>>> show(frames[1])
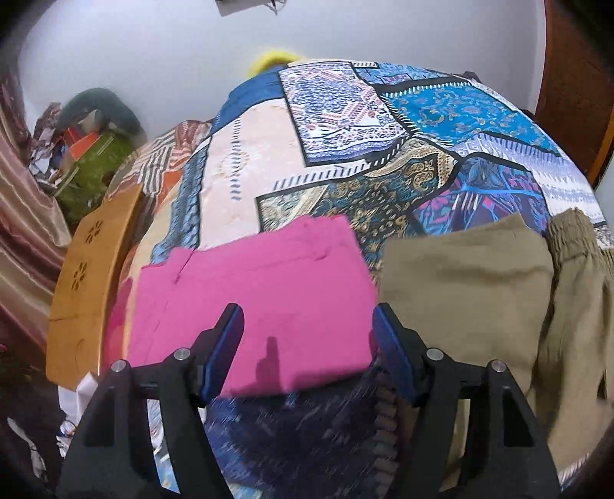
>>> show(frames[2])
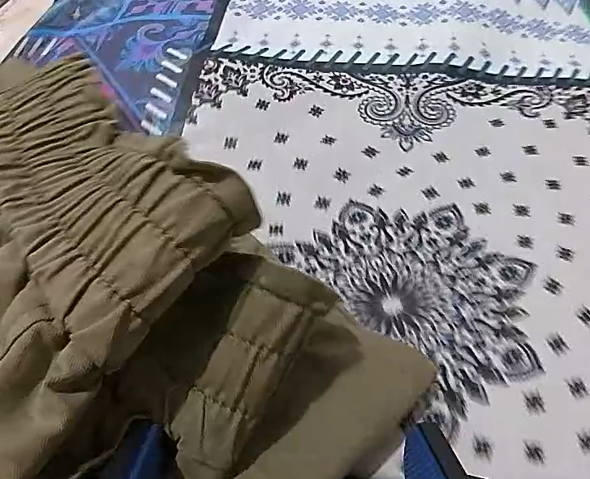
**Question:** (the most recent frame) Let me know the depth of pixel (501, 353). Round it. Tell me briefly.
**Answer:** Estimated at 15 centimetres.

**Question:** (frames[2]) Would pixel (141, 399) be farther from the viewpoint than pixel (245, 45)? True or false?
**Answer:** false

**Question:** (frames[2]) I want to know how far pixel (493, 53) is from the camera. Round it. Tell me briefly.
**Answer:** About 25 centimetres.

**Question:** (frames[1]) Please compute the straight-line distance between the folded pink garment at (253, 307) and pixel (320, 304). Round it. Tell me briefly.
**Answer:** roughly 5 centimetres

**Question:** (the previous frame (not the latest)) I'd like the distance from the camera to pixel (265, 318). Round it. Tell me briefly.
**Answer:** About 18 centimetres.

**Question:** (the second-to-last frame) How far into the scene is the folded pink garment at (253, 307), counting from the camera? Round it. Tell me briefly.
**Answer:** Approximately 19 centimetres.

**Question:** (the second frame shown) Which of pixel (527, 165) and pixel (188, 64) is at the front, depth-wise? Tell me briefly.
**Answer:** Pixel (527, 165) is closer.

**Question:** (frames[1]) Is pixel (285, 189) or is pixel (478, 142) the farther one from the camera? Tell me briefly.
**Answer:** Looks like pixel (285, 189).

